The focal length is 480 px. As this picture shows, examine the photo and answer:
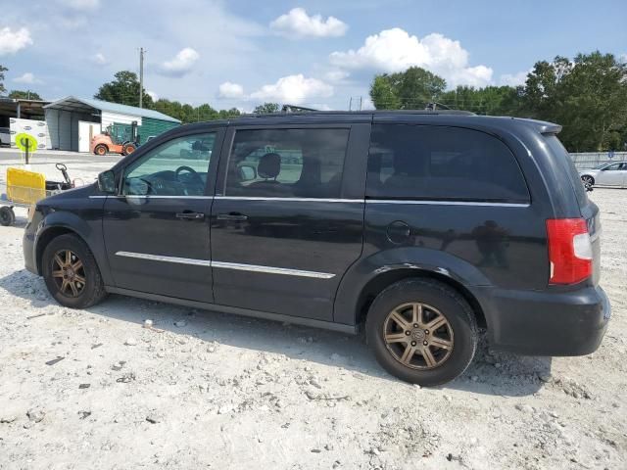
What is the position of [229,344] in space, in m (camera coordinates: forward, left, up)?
(4.09, 0.71, -0.92)

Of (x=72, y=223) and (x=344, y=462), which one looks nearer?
(x=344, y=462)

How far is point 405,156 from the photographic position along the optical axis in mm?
3432

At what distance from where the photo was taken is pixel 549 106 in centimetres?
5359

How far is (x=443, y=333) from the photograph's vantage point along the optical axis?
11.1 feet

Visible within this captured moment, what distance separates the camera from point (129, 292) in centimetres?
448

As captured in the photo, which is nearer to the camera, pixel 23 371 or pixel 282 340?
pixel 23 371

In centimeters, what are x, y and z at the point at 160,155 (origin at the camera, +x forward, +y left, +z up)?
(438, 139, 72)

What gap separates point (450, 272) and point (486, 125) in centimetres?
102

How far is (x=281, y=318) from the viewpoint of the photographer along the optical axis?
388 cm

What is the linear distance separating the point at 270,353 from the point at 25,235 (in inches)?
115

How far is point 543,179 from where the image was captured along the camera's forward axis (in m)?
3.03

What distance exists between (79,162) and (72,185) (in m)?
19.7

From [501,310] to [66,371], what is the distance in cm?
310

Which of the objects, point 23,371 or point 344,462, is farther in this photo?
point 23,371

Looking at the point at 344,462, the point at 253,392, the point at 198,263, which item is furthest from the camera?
the point at 198,263

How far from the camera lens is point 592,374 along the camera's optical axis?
3.69 m

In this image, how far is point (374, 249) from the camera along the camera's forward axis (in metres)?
3.42

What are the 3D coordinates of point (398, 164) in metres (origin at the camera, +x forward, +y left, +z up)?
(3.45, -0.60, 0.50)

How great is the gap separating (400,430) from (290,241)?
1.53 metres

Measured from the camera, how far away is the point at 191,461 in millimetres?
2619

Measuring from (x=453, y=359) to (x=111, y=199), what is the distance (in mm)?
3247

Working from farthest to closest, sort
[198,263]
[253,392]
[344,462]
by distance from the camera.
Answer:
[198,263] → [253,392] → [344,462]
